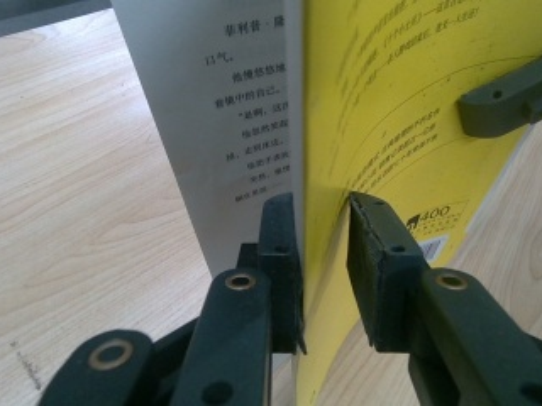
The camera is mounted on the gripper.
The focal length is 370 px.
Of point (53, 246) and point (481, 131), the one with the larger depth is point (53, 246).
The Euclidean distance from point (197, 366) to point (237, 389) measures 0.3 inches.
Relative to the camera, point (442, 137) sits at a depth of 5.7 inches.
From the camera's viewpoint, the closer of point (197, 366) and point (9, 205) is point (197, 366).
